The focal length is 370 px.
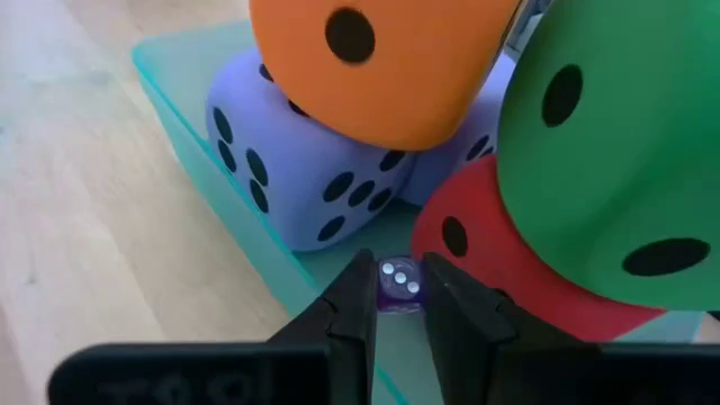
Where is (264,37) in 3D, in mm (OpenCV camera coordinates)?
(-33, -56, 122)

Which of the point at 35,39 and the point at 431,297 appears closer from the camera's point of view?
the point at 431,297

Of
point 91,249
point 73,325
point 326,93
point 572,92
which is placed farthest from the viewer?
point 91,249

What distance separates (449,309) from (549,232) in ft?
0.141

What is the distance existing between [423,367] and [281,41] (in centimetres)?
15.1

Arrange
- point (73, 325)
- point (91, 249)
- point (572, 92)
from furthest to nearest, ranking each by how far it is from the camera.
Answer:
point (91, 249)
point (73, 325)
point (572, 92)

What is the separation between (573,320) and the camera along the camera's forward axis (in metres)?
0.110

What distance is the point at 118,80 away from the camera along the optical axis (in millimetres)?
255

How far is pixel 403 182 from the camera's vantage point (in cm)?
19.9

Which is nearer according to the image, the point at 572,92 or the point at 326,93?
the point at 572,92

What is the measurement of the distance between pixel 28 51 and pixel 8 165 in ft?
0.381

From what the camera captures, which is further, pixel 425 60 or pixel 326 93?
pixel 326 93

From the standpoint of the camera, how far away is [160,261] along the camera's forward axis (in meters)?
0.179

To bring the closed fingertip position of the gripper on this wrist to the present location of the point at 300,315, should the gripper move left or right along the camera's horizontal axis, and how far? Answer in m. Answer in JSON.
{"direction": "left", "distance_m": 0.022}

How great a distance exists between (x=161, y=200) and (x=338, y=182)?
4.54 inches

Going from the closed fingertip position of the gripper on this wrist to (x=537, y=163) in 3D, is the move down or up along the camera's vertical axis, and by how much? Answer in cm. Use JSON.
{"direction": "up", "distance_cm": 2.9}

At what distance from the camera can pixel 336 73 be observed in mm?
117

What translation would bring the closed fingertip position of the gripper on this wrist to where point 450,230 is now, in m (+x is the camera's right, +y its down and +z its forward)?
(0.023, -0.009, 0.027)

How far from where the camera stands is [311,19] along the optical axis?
110mm

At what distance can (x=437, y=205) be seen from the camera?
14.5 centimetres

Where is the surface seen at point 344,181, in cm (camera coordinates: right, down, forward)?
(-0.7, -0.9, 15.0)

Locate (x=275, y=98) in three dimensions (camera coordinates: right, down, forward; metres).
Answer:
(-0.034, -0.041, 0.141)

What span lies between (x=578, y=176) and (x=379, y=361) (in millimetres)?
122

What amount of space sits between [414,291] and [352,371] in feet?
0.166

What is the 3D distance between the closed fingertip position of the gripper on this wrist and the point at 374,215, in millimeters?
110

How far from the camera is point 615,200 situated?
0.268ft

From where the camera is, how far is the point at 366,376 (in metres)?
0.066
